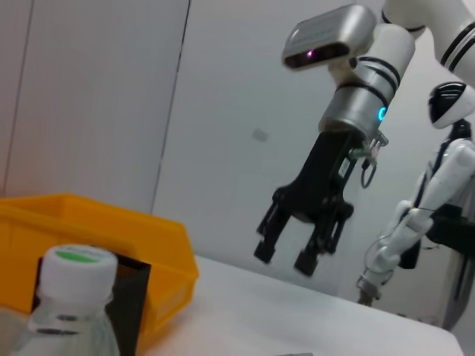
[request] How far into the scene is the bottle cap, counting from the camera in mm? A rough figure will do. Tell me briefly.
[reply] Estimated at 194 millimetres.
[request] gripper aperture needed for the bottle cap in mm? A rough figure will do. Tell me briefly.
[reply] Looks like 31 millimetres.
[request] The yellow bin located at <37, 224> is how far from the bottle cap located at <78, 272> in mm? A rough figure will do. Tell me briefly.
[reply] 337 millimetres
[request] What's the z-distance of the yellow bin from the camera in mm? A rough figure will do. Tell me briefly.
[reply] Estimated at 496 millimetres.
